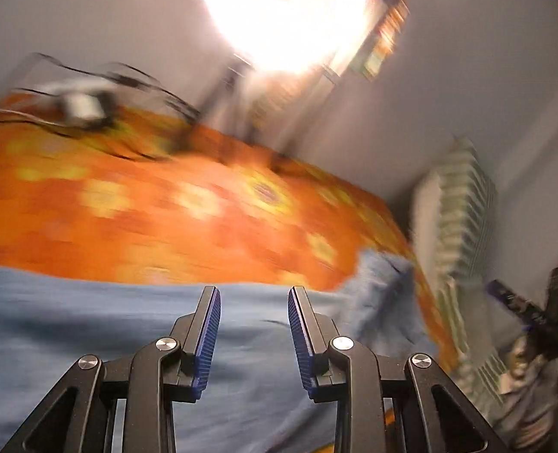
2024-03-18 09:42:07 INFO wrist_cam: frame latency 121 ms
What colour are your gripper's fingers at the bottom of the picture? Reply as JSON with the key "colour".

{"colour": "black"}

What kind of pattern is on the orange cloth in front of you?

Yellow floral pattern

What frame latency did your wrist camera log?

121 ms

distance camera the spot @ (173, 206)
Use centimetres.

approx. 32.3 centimetres

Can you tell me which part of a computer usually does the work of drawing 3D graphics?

The graphics card (GPU)

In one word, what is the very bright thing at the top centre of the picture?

Lamp

